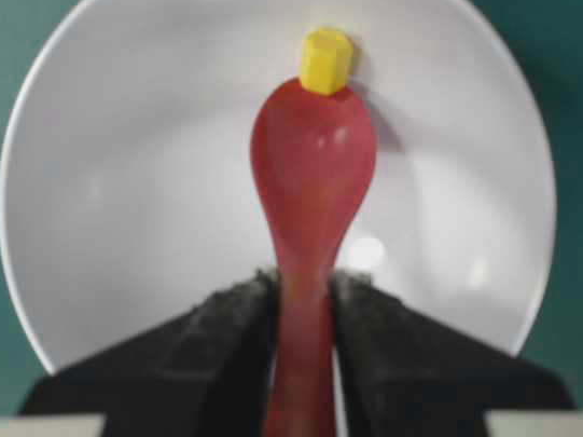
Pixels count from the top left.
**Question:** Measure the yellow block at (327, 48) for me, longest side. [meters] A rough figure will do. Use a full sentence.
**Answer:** Tip to tip, the yellow block at (327, 48) measures about 0.02 meters.

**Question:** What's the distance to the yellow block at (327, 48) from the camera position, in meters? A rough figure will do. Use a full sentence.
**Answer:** In this image, the depth of the yellow block at (327, 48) is roughly 0.19 meters.

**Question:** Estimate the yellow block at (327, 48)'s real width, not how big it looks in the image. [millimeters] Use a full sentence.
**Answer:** The real width of the yellow block at (327, 48) is roughly 14 millimeters.

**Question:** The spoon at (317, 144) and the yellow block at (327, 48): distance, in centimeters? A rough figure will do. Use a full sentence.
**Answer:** The Euclidean distance from the spoon at (317, 144) to the yellow block at (327, 48) measures 3 centimeters.

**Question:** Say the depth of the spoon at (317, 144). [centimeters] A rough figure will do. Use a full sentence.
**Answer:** The distance from the camera to the spoon at (317, 144) is 19 centimeters.

